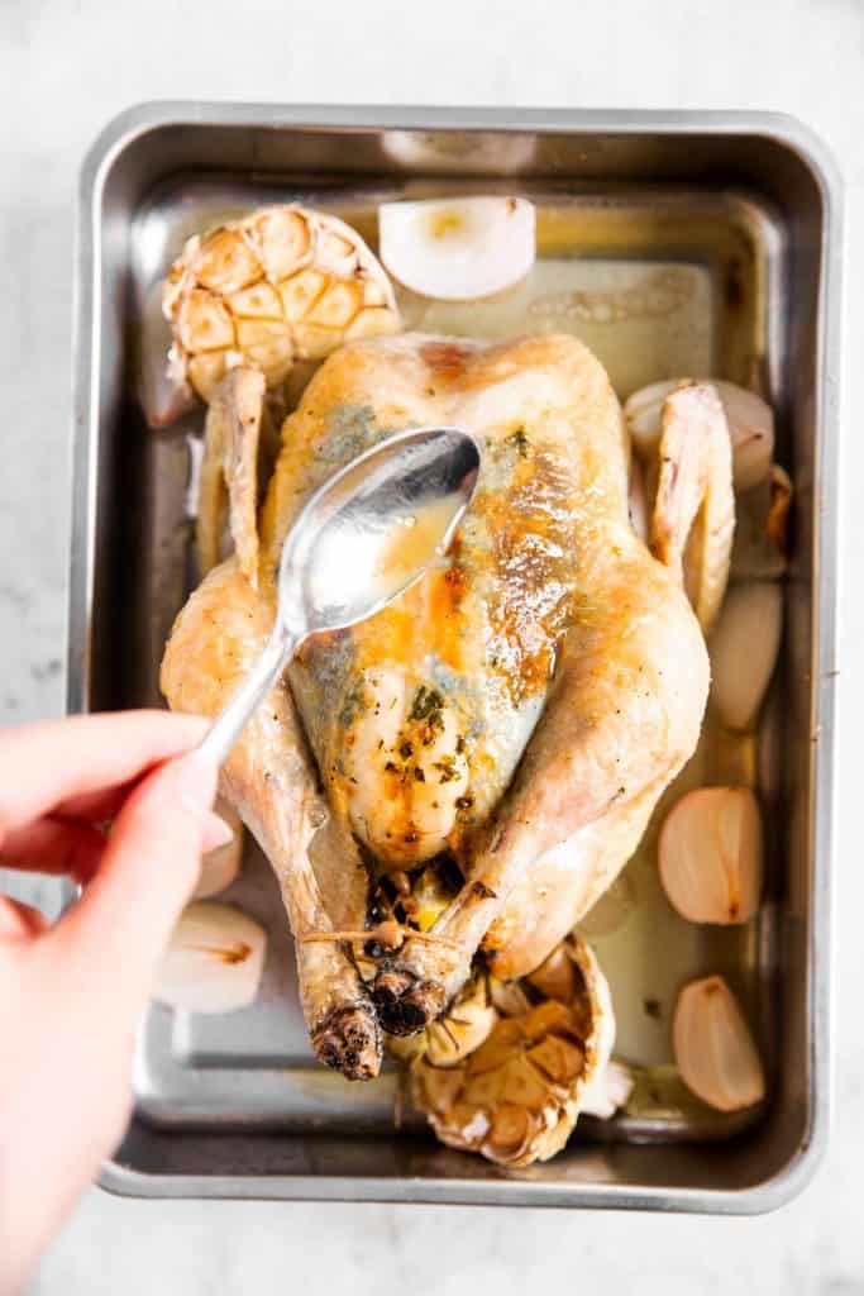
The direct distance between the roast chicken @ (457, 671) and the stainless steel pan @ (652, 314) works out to 19.1 centimetres.
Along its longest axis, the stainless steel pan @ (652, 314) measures 37.8 centimetres.
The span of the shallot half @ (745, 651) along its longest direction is 5.2 centimetres.
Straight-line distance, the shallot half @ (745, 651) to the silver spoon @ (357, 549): 15.1 centimetres.
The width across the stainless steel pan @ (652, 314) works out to 26.2 centimetres.
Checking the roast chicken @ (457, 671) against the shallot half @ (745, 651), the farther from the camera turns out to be the shallot half.
